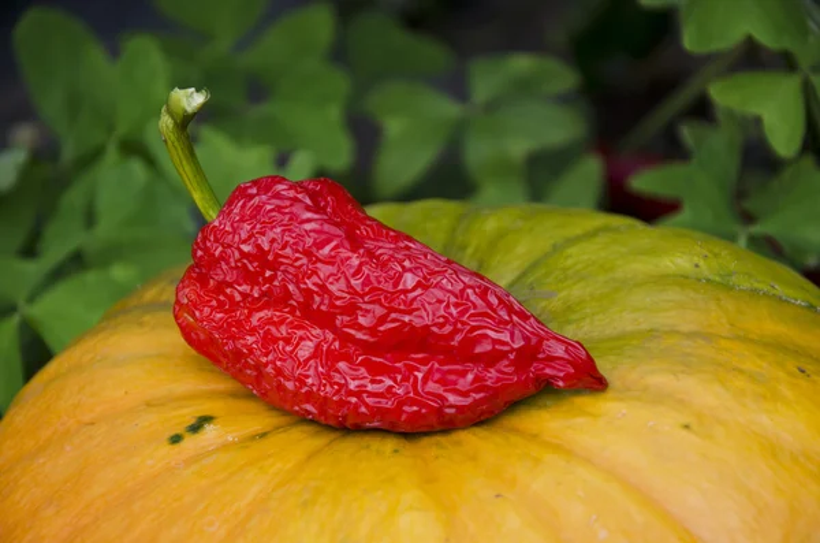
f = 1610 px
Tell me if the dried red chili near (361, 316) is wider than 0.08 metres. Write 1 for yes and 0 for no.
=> 0
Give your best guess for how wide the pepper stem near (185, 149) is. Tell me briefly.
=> The physical width of the pepper stem near (185, 149) comes out to 0.006 metres.
